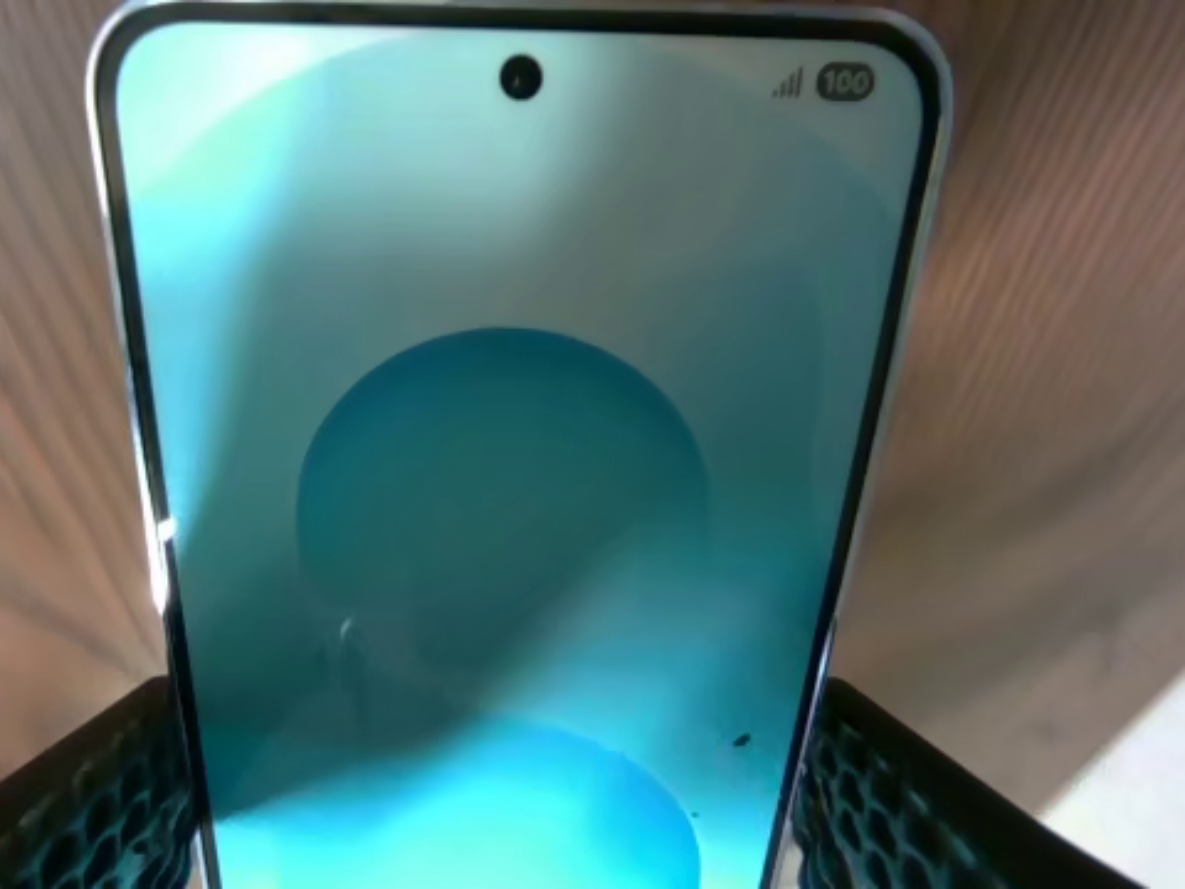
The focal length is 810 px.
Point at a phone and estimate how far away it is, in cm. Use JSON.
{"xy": [519, 235], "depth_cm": 6.8}
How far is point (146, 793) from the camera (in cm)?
8.8
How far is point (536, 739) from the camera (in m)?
0.089
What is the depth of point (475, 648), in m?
0.085
